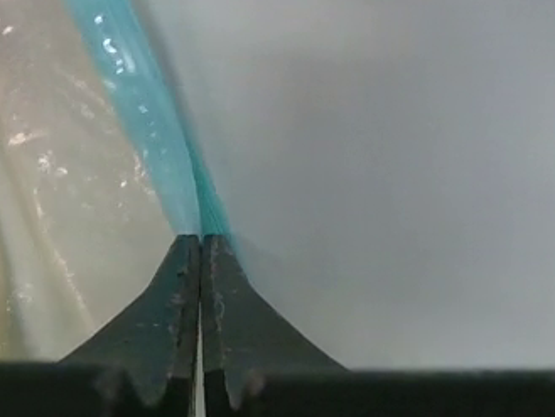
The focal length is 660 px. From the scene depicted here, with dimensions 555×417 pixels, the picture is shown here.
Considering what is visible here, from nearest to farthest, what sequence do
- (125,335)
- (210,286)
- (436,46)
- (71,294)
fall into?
(125,335)
(210,286)
(436,46)
(71,294)

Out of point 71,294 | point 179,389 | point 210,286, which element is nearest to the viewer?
point 179,389

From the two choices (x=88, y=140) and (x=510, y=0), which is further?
(x=88, y=140)

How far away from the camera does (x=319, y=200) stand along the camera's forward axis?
0.486ft

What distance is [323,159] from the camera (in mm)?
146

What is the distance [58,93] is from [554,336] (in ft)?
0.41

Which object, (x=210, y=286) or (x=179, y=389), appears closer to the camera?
(x=179, y=389)

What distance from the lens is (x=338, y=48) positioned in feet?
0.46

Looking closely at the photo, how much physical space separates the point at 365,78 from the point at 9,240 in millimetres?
101

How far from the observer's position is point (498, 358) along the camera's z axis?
0.478 ft

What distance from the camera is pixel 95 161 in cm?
16.0

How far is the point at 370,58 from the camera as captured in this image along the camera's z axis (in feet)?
0.46

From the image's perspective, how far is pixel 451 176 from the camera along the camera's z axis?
14.1 centimetres

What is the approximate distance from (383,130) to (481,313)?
0.04 m

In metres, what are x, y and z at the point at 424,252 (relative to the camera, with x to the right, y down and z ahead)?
(0.031, 0.009, 0.145)

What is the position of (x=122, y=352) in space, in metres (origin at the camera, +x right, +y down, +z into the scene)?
(-0.020, 0.018, 0.083)

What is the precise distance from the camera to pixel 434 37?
0.446ft

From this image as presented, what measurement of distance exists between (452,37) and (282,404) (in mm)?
116

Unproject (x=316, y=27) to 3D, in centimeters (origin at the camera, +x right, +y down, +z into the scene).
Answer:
(0.8, -3.9, 14.1)

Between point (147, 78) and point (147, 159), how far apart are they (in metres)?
0.02

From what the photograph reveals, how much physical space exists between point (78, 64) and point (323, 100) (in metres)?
0.06

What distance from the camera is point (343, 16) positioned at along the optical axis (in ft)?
0.46
